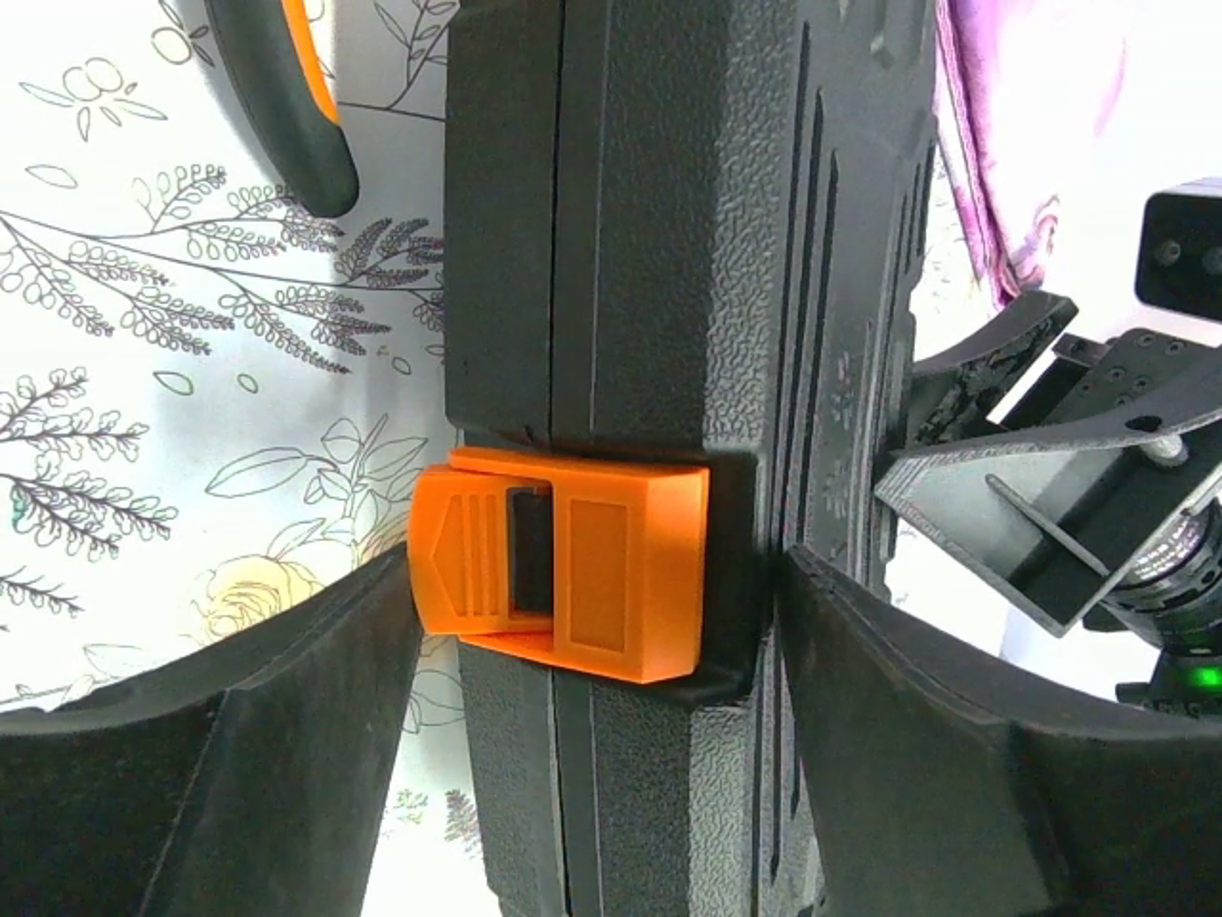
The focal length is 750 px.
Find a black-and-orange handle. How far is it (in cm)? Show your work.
Pixel: (264, 42)
Endpoints: (248, 116), (328, 90)
Span in pixels = sqrt((328 - 248)^2 + (116 - 90)^2) = 84 px
Actual span ≈ 1.5 cm
Distance from the camera = focal length * actual span / span in pixels = 750 * 1.5 / 84 = 13.4 cm
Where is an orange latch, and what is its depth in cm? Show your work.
Pixel: (631, 524)
Endpoints: (410, 552), (701, 578)
Span in pixels = sqrt((701 - 410)^2 + (578 - 552)^2) = 292 px
Actual span ≈ 5.2 cm
Distance from the camera = focal length * actual span / span in pixels = 750 * 5.2 / 292 = 13.4 cm
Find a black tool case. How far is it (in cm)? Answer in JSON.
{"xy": [690, 182], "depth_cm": 11.4}
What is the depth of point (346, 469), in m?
0.164
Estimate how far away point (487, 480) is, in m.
0.132
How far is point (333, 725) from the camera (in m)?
0.101
